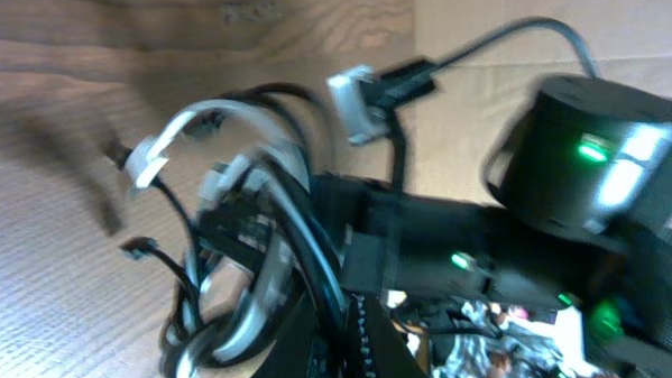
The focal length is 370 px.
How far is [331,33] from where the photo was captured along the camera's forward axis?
0.458m

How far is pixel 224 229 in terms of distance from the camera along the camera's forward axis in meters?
0.183

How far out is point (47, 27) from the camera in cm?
19.7

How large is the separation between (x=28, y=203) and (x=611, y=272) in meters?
0.298

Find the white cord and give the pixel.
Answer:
[250, 321]

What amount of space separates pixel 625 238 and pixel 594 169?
0.042m

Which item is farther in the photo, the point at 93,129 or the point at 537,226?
the point at 93,129

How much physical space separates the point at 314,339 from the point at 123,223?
225 millimetres

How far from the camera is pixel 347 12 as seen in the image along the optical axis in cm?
48.8

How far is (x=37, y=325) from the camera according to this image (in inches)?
8.23

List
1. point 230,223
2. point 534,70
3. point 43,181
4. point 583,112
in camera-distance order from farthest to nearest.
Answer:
1. point 534,70
2. point 43,181
3. point 230,223
4. point 583,112

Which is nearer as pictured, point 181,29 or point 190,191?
point 181,29

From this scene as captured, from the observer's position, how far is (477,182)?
0.815m

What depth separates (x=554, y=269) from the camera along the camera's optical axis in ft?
0.571

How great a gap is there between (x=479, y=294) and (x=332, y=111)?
13.58 inches

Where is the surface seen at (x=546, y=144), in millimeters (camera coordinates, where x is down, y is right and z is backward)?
(-18, 85, -144)

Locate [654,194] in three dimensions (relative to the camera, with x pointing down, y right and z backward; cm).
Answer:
(0.2, 12.7, -14.1)

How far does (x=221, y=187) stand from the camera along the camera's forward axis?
0.632ft
